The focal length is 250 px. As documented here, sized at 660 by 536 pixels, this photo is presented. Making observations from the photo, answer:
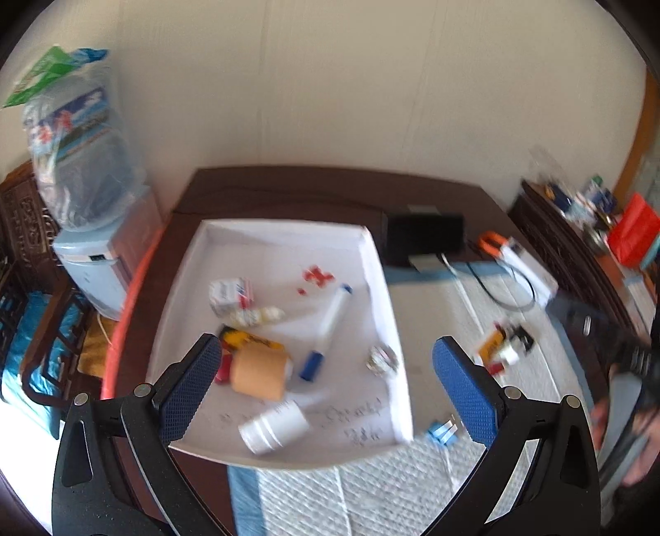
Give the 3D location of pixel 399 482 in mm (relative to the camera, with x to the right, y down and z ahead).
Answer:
(72, 212, 180)

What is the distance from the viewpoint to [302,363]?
0.861 feet

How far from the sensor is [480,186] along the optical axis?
0.686 meters

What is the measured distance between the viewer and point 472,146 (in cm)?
61.4

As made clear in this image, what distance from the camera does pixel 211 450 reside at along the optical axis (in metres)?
0.181

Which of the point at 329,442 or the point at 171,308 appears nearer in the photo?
the point at 329,442

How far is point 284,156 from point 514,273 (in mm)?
597

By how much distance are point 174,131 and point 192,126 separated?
0.178ft

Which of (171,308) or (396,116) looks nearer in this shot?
(171,308)

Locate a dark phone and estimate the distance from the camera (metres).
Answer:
(423, 241), 0.379 metres

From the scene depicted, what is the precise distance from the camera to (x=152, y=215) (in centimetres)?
58.5

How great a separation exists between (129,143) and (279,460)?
67.9 cm

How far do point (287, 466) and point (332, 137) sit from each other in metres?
0.651

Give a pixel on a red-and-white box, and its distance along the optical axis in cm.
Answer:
(231,292), 27.5 cm

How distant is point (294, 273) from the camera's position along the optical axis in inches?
13.74

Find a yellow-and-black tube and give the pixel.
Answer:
(246, 338)

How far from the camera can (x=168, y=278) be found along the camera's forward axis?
12.39 inches

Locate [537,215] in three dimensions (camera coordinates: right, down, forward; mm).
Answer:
(753, -193, 665)

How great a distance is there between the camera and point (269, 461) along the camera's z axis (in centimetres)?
16.7

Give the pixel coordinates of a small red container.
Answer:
(223, 368)

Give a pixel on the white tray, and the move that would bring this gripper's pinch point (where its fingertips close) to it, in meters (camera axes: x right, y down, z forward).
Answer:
(377, 282), offset (0.064, -0.018, 0.190)

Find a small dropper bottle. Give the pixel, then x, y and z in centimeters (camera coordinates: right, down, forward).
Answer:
[258,316], at (-7.7, 5.3, 27.6)

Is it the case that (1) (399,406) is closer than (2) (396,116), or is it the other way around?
(1) (399,406)
